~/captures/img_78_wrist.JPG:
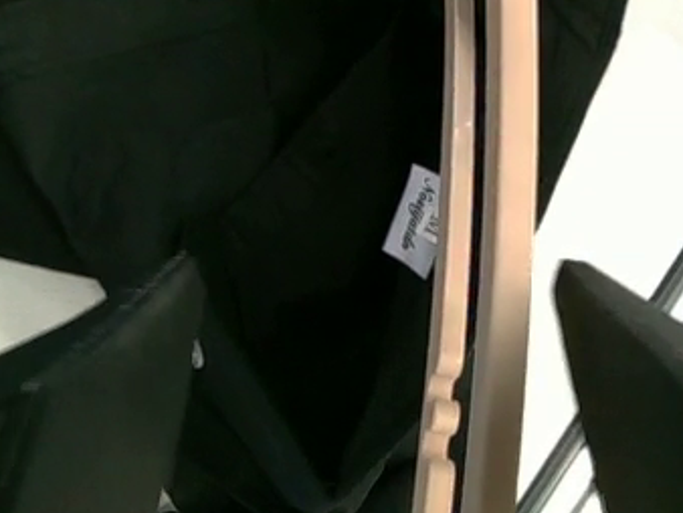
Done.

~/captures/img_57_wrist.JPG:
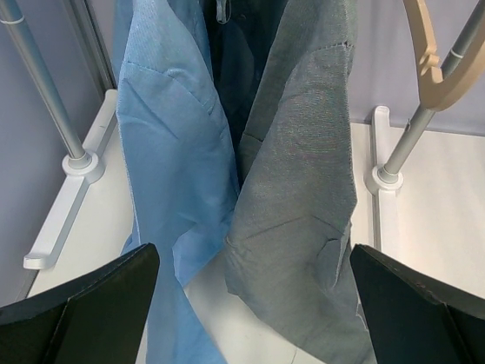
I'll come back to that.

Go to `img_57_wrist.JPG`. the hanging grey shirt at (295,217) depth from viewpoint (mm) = 254
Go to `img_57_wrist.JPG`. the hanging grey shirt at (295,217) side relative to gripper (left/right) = right
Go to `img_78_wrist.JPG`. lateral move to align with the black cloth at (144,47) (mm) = 103 left
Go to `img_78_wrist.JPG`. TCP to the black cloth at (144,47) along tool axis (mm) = 175
